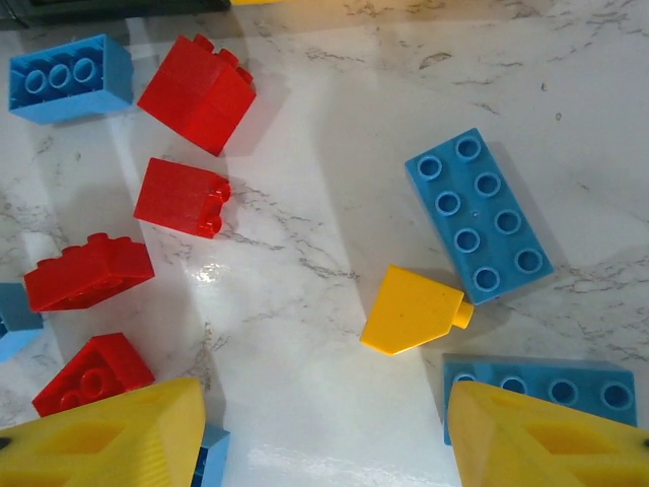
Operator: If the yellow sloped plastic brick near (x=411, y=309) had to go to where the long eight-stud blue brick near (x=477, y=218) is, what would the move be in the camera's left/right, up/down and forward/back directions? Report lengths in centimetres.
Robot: 2.7 centimetres right, 3.4 centimetres up and 0.7 centimetres forward
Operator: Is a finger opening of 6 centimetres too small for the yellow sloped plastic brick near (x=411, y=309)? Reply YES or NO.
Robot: NO
